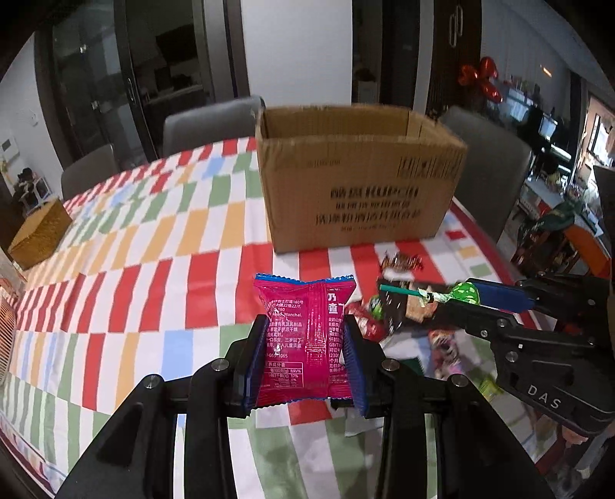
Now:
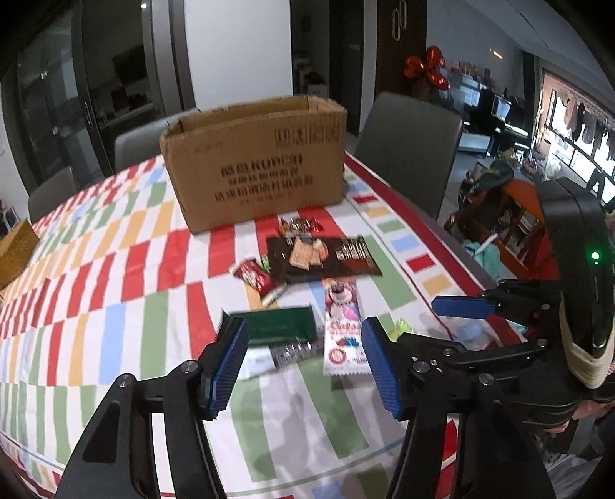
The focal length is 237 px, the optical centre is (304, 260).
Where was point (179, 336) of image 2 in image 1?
hidden
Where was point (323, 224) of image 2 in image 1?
[423, 263]
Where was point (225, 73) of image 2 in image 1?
[283, 62]
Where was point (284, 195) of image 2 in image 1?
[389, 226]
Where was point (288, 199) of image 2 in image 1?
[391, 230]
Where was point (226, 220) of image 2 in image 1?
[321, 244]
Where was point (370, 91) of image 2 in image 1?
[424, 95]
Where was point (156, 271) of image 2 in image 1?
[232, 295]
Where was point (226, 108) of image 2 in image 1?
[321, 109]
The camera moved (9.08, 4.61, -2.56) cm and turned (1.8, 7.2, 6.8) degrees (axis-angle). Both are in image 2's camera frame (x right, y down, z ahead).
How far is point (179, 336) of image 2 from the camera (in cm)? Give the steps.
In image 1: hidden, so can't triangulate
Depth ≈ 21.6 cm
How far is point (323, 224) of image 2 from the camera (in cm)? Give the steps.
In image 1: (423, 263)
Lens distortion: too large to triangulate
Depth ≈ 32.8 cm
